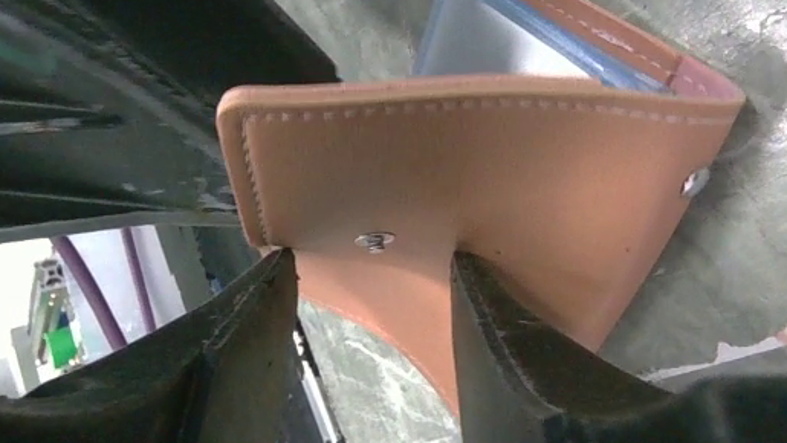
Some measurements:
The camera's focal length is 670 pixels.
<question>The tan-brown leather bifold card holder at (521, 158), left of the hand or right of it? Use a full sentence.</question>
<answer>For alignment with the tan-brown leather bifold card holder at (521, 158), the direction of travel is right.</answer>
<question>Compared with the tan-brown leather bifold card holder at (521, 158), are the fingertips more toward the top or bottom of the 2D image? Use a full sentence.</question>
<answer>The fingertips are nearer the bottom of the 2D image than the tan-brown leather bifold card holder at (521, 158).</answer>
